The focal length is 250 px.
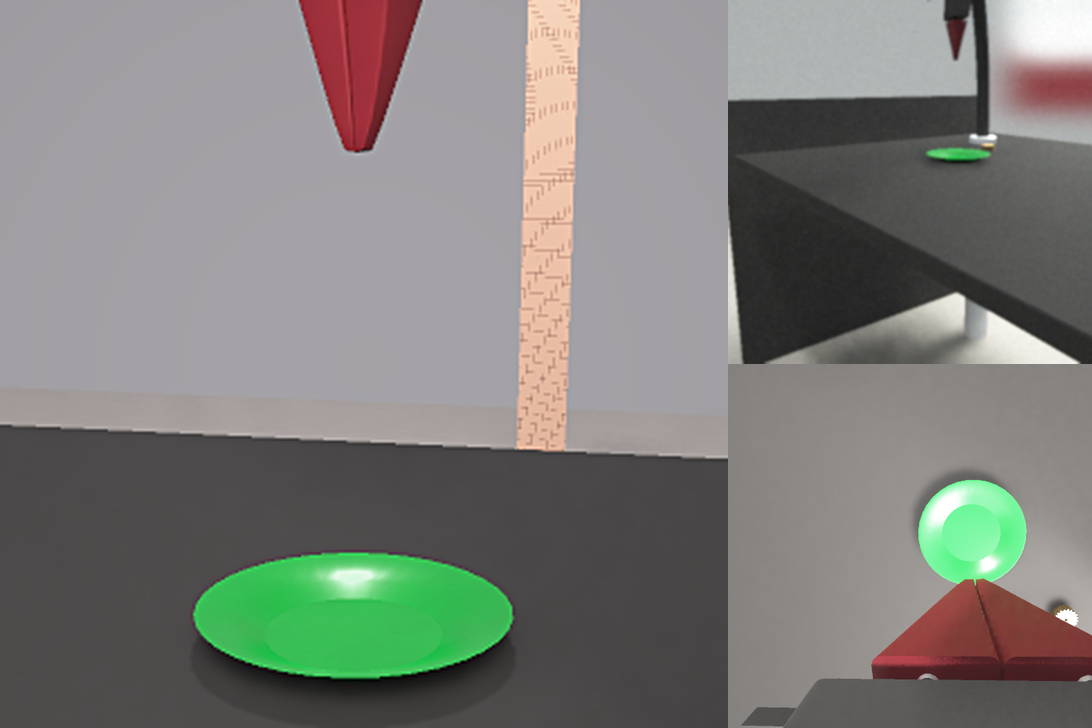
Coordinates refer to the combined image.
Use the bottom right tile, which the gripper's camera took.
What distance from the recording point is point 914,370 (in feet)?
1.15

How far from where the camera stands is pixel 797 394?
39.3 centimetres

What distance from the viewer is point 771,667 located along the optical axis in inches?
20.85

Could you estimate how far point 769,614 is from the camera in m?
0.50

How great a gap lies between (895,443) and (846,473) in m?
0.09

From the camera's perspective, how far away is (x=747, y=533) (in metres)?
0.47

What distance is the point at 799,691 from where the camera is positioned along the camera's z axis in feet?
1.75

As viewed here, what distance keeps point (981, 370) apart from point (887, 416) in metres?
0.15

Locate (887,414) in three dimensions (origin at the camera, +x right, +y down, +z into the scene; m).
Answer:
(-0.031, -0.196, 0.372)

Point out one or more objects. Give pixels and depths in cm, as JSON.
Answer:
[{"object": "plate", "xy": [972, 532], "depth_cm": 38.2}, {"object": "gear", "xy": [1066, 614], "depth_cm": 36.8}]

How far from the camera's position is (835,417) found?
1.275ft

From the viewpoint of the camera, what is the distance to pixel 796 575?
1.537 ft

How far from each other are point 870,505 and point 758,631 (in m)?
0.34

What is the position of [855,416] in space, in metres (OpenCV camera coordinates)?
(-0.078, -0.195, 0.382)

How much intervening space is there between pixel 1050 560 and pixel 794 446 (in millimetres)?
444
